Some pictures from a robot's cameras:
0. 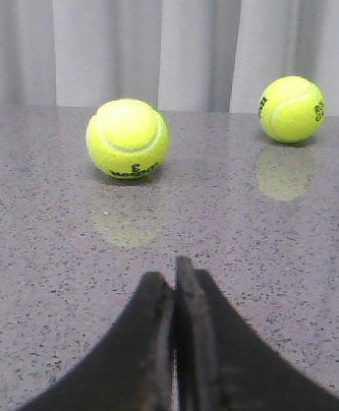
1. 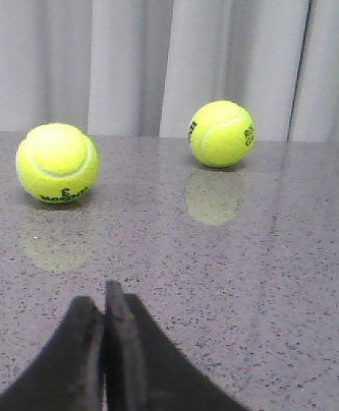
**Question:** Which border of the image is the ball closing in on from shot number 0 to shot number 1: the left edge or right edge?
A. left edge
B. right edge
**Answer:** A

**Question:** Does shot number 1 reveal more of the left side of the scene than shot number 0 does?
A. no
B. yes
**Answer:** A

